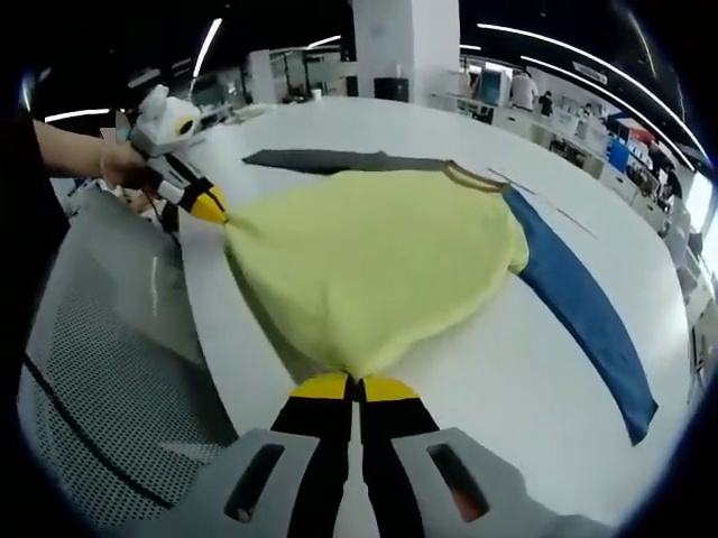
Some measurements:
Q1. whats closer to the camera the white table at <527, 393> or the spot at pixel <215, 87>
A) the spot at pixel <215, 87>
B) the white table at <527, 393>
A1. B

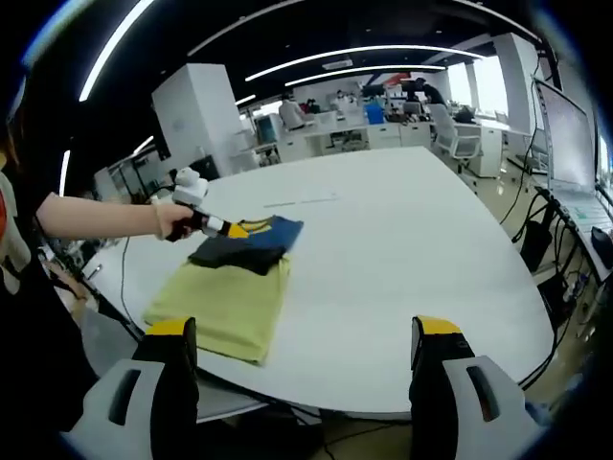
Q2. whats closer to the camera the garment at <249, 248> or the spot at pixel <411, 162>
A) the garment at <249, 248>
B) the spot at pixel <411, 162>
A2. A

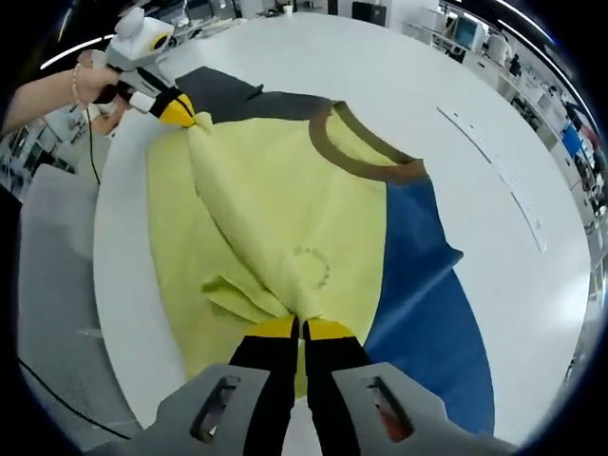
Q3. whats closer to the camera the spot at pixel <465, 163> or the blue sleeve at <427, 313>
A) the spot at pixel <465, 163>
B) the blue sleeve at <427, 313>
A3. B

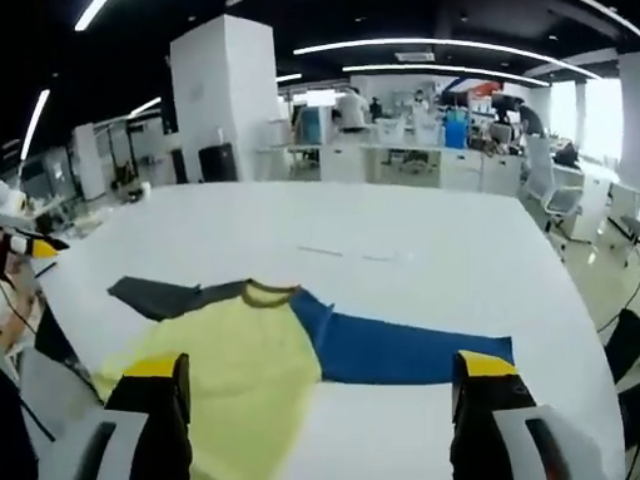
Q4. whats closer to the camera the white table at <425, 252> or the spot at pixel <307, 342>
A) the white table at <425, 252>
B) the spot at pixel <307, 342>
A4. B

